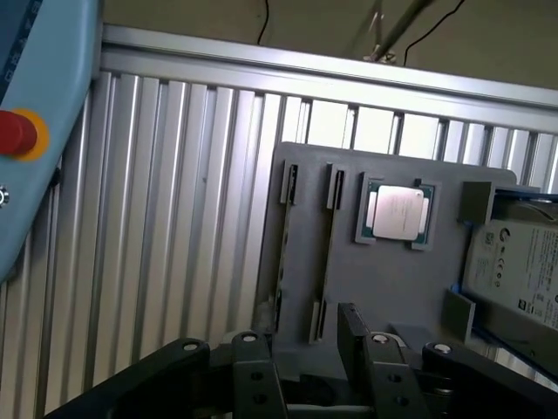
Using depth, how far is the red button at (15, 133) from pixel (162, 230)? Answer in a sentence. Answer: It's about 12.2 centimetres.
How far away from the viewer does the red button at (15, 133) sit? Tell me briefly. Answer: Roughly 22.4 centimetres from the viewpoint.
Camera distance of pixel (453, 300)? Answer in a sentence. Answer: Its depth is about 28.1 centimetres.
